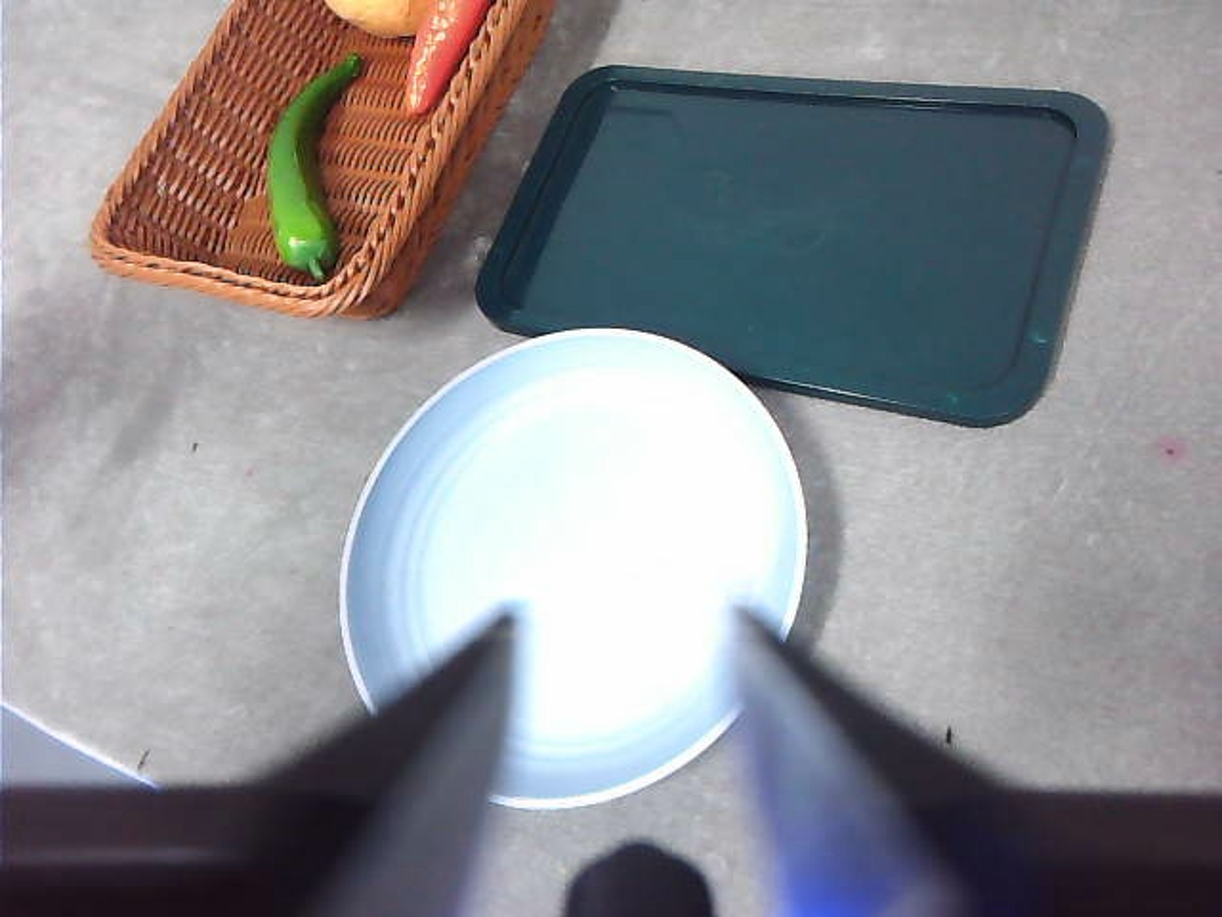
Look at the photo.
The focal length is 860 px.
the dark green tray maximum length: 27.0 cm
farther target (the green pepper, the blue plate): The green pepper
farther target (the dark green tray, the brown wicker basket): The brown wicker basket
